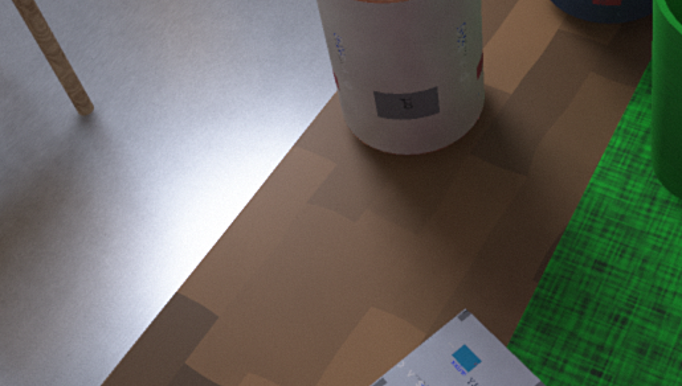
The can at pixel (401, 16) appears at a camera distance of 38.1 cm.
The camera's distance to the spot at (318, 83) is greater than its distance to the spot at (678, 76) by 119.5 cm.
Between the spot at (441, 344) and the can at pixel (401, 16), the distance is 13.8 cm.
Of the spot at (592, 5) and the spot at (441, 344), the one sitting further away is the spot at (592, 5).
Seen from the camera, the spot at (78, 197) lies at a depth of 148.4 cm.
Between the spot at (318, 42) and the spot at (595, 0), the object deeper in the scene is the spot at (318, 42).
